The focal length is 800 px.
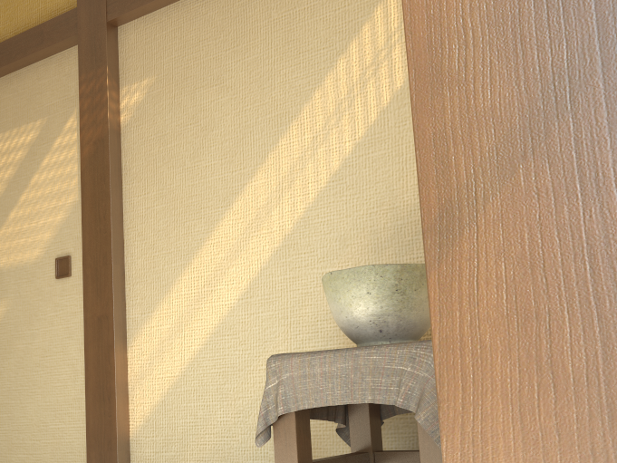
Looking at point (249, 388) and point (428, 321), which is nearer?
point (428, 321)

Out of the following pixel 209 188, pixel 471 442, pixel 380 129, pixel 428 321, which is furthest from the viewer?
pixel 209 188

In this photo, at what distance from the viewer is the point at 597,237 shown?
0.42 meters

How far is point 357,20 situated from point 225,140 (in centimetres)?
72

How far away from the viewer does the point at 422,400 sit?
77.6 inches

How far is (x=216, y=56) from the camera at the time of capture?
3.40 meters

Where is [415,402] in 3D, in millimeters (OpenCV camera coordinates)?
(267, 428, 2005)

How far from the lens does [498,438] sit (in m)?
0.43

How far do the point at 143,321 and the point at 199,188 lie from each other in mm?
626

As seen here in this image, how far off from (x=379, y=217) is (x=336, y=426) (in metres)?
0.76

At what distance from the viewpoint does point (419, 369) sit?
6.59ft

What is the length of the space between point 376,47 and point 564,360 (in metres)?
2.68

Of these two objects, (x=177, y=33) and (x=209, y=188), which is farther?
(x=177, y=33)

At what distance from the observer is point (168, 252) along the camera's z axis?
3396 millimetres

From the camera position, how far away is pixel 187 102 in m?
3.46

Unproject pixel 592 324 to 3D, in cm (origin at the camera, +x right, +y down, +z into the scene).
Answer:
(14, 5, 42)

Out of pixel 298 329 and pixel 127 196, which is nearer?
pixel 298 329

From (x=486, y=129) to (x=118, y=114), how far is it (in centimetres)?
337

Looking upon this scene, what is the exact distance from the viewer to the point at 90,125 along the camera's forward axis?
3655mm

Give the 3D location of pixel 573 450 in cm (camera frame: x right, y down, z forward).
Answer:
(13, 11, 41)

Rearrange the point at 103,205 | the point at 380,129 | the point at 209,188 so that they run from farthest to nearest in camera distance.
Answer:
the point at 103,205 → the point at 209,188 → the point at 380,129

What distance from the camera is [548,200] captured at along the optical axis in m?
0.44

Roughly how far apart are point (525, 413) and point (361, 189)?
253cm
